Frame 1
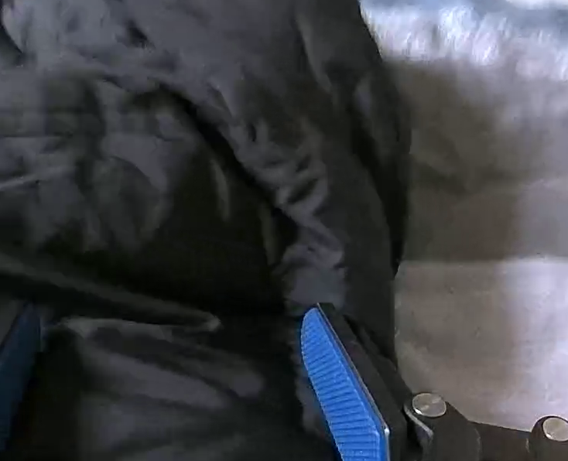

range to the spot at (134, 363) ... 10.3 cm.
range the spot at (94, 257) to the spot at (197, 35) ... 9.3 cm.
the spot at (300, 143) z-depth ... 13.6 cm.
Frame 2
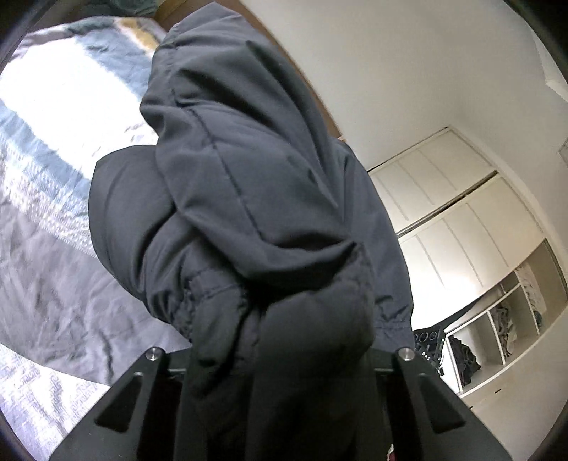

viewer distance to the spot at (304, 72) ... 124.6 cm.
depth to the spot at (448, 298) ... 127.0 cm.
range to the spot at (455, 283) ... 128.3 cm.
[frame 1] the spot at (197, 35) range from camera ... 15.7 cm.
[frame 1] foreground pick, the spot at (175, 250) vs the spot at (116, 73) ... The spot at (175, 250).
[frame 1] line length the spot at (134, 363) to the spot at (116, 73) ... 8.8 cm.
